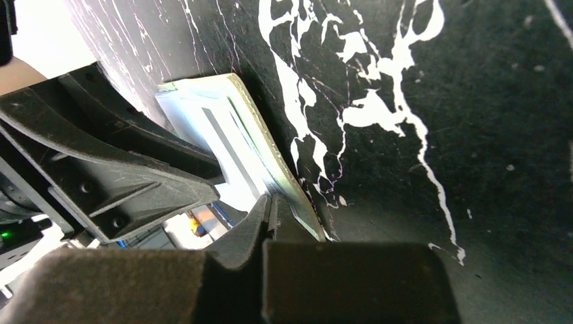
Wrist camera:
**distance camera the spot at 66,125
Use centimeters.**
I'd say 16.2 cm.

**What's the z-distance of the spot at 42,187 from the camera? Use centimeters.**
About 17.4 cm from the camera.

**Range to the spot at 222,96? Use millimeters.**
121 mm.

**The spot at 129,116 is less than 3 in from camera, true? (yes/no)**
no

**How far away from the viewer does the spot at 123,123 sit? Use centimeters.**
I'd estimate 18.9 cm.

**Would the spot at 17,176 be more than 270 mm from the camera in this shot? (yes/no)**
no

